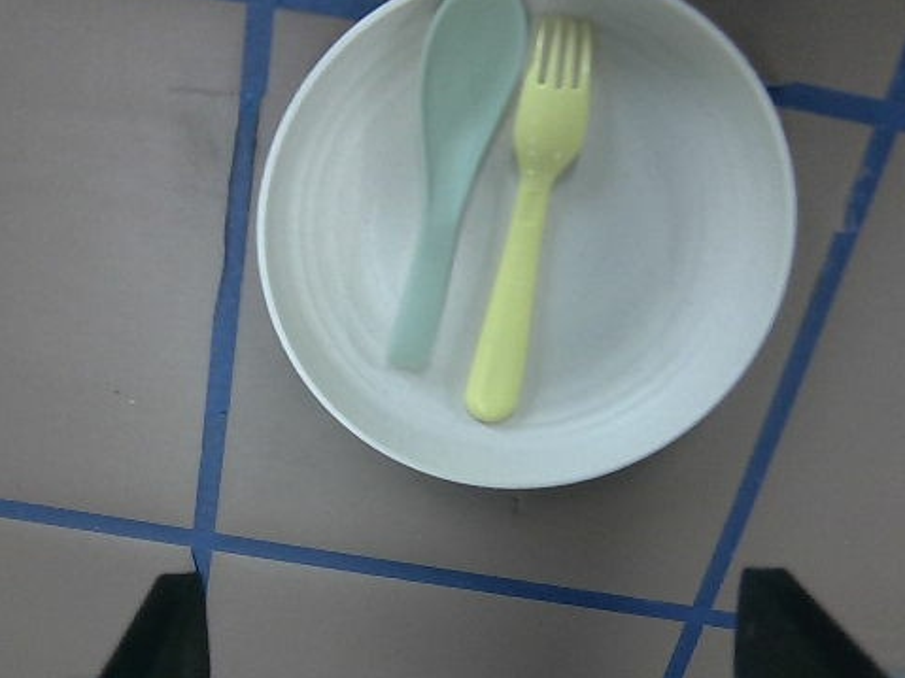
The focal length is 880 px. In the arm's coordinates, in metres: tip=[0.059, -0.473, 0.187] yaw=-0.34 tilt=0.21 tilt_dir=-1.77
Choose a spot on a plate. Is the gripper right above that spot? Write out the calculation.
Plate: at (669, 235)
Spot straight below the gripper: (428, 260)
Error right in the image ≈ 0.096 m
Error up in the image ≈ 0.007 m
Image right, in the arm's axes = (cos(yaw), sin(yaw)) = (cos(-0.34), sin(-0.34)) = (0.943, -0.333)
Image up, in the arm's axes = (-sin(yaw), cos(yaw)) = (0.333, 0.943)
Move = error right · image right + error up · image up = 0.096 · (0.943, -0.333) + 0.007 · (0.333, 0.943) = (0.093, -0.025) m
Goal = tip + move = (0.059, -0.473) + (0.093, -0.025) = (0.152, -0.498) m
Length of the move = √(0.093² + (-0.025)²) = 0.096 m
Lined up (within 0.02 m)? 0.096 ≥ 0.02, so no
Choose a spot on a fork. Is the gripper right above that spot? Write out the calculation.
Fork: at (556, 84)
Spot straight below the gripper: (428, 260)
Error right in the image ≈ 0.046 m
Error up in the image ≈ 0.068 m
Image right, in the arm's axes = (cos(yaw), sin(yaw)) = (cos(-0.34), sin(-0.34)) = (0.943, -0.333)
Image up, in the arm's axes = (-sin(yaw), cos(yaw)) = (0.333, 0.943)
Move = error right · image right + error up · image up = 0.046 · (0.943, -0.333) + 0.068 · (0.333, 0.943) = (0.066, 0.049) m
Goal = tip + move = (0.059, -0.473) + (0.066, 0.049) = (0.125, -0.424) m
Length of the move = √(0.066² + 0.049²) = 0.082 m
Lined up (within 0.02 m)? 0.082 ≥ 0.02, so no
